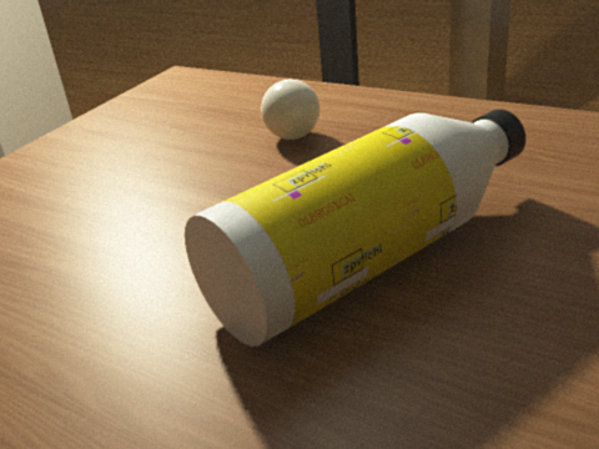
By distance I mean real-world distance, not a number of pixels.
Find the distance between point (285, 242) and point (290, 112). 20.3 centimeters
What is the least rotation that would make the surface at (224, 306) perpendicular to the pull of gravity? 90 deg
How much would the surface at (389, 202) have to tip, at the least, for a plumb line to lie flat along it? 33 deg
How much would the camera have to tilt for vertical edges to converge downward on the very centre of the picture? 58 deg
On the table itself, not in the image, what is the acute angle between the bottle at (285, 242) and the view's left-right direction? 39 deg
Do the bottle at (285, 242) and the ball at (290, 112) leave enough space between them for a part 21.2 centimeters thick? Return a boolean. false
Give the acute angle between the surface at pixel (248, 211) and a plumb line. 81 deg
